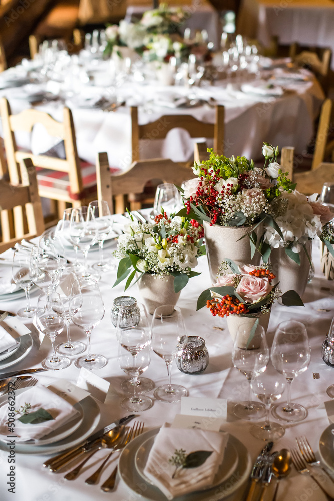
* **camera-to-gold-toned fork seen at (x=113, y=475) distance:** 1.43 m.
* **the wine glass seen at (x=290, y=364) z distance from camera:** 1.55 m.
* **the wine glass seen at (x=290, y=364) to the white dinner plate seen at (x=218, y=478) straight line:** 0.29 m.
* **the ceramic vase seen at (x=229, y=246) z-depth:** 1.88 m.
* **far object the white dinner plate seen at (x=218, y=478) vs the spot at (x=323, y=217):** The spot at (x=323, y=217).
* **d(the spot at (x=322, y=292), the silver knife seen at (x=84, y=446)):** 0.88 m.
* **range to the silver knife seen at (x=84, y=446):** 1.50 m.
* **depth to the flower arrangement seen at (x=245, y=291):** 1.69 m.
